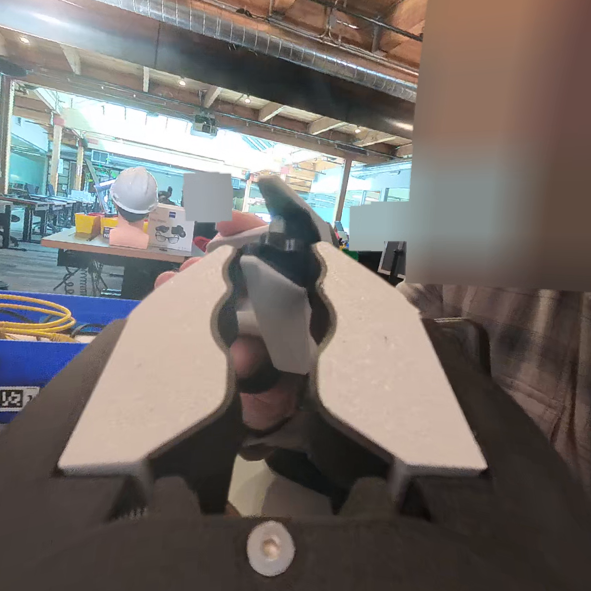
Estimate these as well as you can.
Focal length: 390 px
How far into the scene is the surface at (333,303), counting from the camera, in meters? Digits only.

0.10

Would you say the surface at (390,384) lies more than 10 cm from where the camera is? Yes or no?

No.

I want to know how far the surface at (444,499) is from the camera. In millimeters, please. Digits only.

61

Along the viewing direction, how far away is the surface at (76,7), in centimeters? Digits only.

343

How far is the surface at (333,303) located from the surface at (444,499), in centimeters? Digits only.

5

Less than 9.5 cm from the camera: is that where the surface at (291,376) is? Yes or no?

No.

